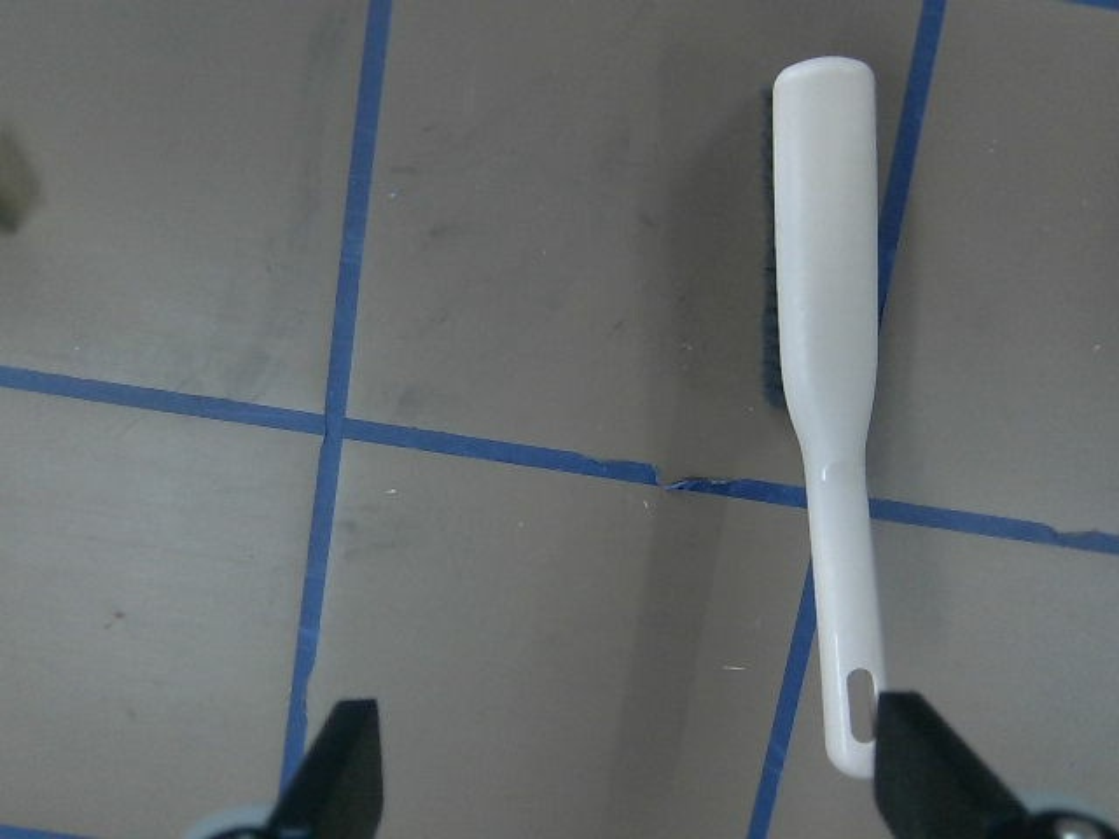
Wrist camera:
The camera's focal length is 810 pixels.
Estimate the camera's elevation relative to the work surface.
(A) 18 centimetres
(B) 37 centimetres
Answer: (B)
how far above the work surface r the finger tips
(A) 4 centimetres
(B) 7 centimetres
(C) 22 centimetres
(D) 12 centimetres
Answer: (C)
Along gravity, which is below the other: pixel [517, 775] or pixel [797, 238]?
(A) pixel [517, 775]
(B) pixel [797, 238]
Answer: (A)
